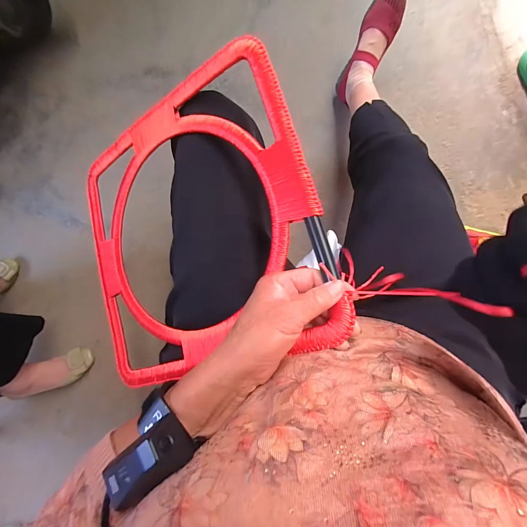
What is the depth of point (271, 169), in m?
0.337
